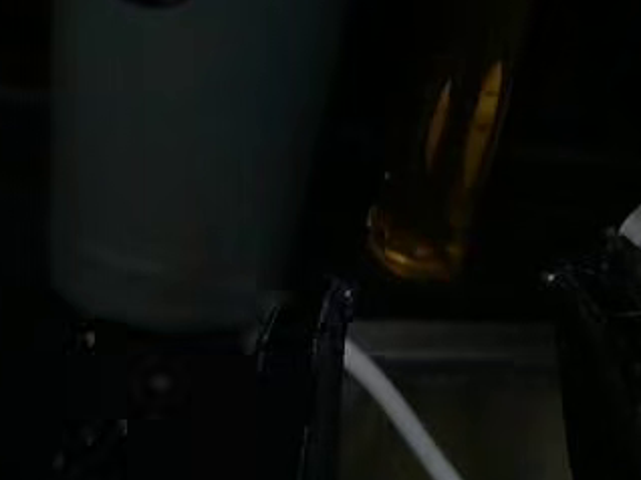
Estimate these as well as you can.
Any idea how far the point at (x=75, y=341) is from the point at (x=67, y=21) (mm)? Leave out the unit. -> 124
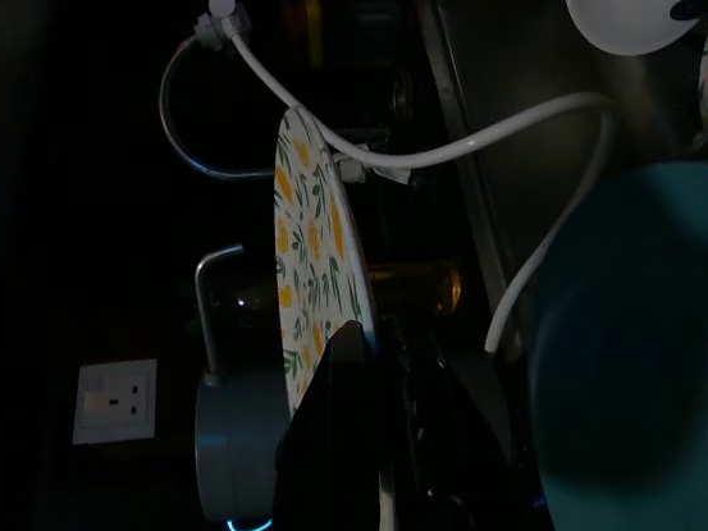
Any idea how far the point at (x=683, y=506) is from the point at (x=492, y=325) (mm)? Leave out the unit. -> 246
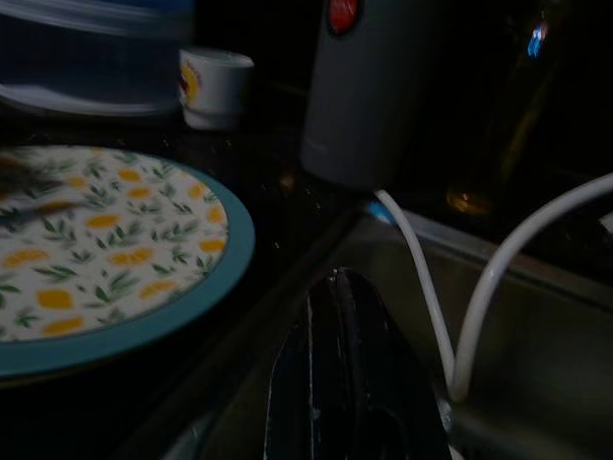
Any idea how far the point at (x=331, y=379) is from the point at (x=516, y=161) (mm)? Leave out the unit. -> 398
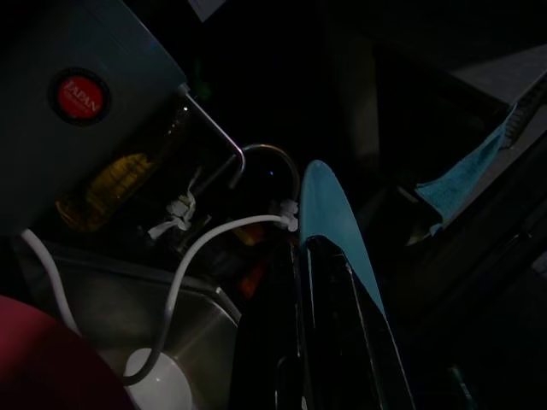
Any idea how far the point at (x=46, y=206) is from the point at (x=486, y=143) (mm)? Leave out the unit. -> 543
